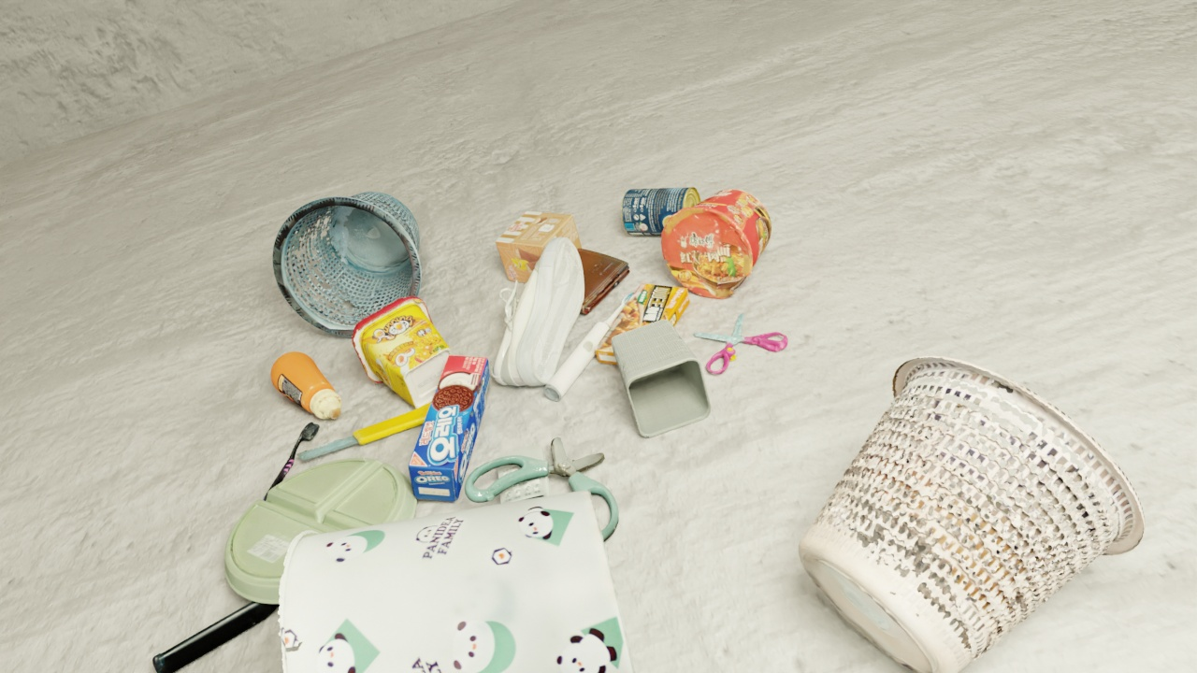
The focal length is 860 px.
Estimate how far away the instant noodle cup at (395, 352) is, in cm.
118.8
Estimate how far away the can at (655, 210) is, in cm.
136.0
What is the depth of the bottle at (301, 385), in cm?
122.3
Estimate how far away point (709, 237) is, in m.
1.155
